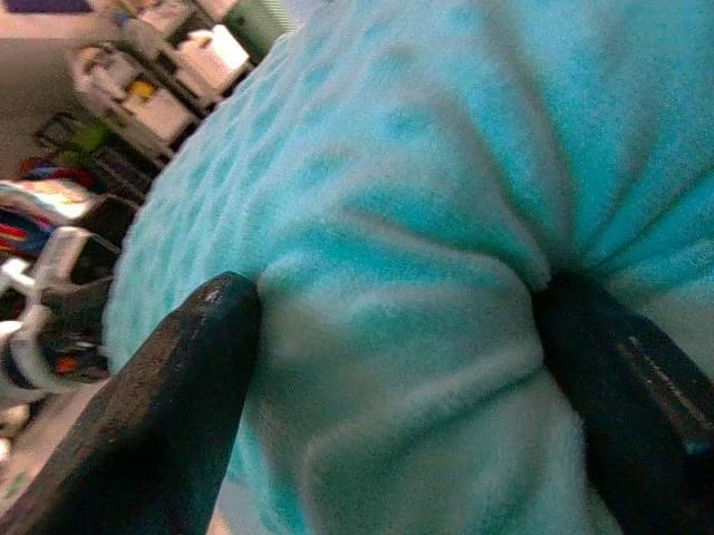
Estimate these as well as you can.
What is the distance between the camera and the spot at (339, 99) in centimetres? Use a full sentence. The spot at (339, 99) lies at roughly 11.0 cm from the camera.
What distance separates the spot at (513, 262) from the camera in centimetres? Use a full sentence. The spot at (513, 262) lies at roughly 8.3 cm from the camera.
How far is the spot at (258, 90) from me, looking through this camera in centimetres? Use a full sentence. Seen from the camera, the spot at (258, 90) lies at a depth of 16.7 cm.
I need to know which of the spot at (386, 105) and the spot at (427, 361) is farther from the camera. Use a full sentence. Of the spot at (386, 105) and the spot at (427, 361), the more remote from the camera is the spot at (386, 105).
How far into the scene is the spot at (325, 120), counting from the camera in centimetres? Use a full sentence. From where the picture was taken, the spot at (325, 120) is about 10.9 cm away.
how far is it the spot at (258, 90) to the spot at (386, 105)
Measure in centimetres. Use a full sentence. distance from the spot at (258, 90) to the spot at (386, 105) is roughly 9.1 cm
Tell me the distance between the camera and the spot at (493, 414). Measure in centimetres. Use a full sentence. The range from the camera to the spot at (493, 414) is 7.0 cm.
